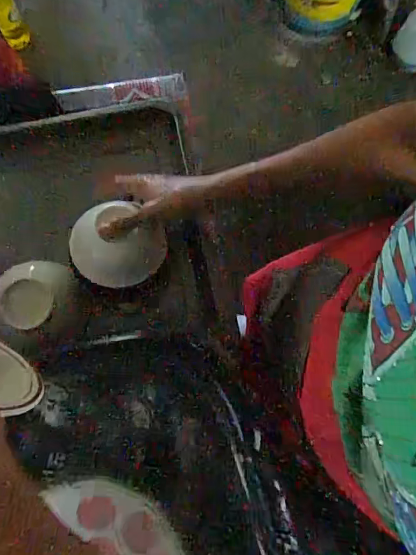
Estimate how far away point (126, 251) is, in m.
0.450
